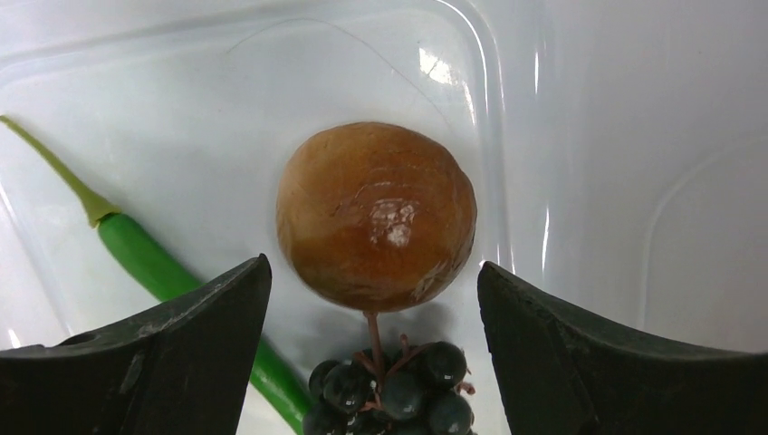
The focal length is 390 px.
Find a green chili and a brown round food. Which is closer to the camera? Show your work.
Green chili: pixel (150, 265), depth ≈ 15.4 cm
Brown round food: pixel (377, 207), depth ≈ 12.5 cm
Comparison: 12.5 < 15.4
Closer: brown round food
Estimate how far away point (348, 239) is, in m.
0.12
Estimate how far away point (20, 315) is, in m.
0.17
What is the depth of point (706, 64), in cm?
14.0
